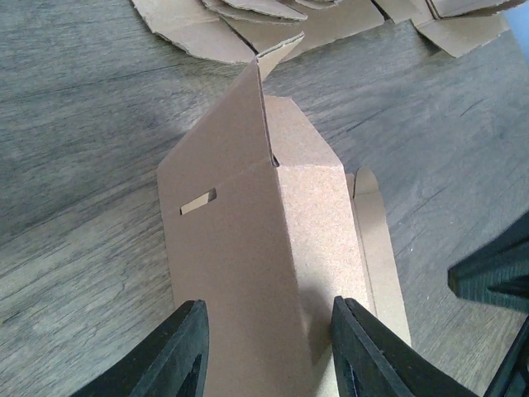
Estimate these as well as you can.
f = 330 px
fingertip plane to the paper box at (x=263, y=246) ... 0.7 inches
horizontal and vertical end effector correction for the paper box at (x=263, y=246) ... left 0.1 inches / up 0.6 inches
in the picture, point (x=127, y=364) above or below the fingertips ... below
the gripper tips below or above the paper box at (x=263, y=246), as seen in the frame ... below
